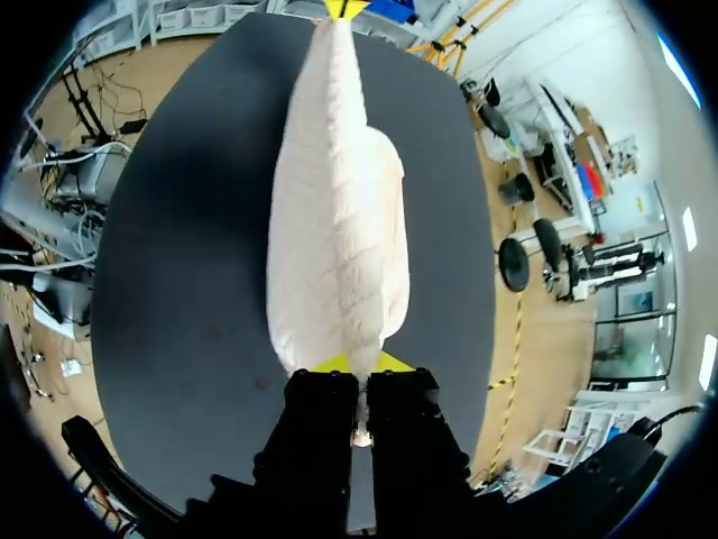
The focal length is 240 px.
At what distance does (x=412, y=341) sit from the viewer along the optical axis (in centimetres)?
32.4

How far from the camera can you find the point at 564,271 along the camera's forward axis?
5.943ft

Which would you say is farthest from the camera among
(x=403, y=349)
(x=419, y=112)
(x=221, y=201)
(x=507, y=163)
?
(x=507, y=163)

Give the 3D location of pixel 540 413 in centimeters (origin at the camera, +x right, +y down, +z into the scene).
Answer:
(182.8, 152.9, 157.8)

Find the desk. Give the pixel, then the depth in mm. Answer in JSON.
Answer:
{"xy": [192, 225], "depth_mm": 237}

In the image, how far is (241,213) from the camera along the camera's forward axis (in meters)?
0.266

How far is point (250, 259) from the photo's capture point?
262mm

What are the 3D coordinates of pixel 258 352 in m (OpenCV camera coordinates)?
(-0.125, 0.100, 0.246)

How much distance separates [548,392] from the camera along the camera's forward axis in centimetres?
165.8

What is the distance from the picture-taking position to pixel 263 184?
0.282 metres

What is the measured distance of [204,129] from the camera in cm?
25.6

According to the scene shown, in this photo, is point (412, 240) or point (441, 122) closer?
point (412, 240)

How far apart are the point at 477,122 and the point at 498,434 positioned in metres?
2.586

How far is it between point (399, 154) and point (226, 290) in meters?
0.346

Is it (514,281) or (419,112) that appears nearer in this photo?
(419,112)

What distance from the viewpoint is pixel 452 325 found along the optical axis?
0.360 metres

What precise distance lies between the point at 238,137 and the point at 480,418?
65.2 centimetres

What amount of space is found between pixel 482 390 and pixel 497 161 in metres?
1.956
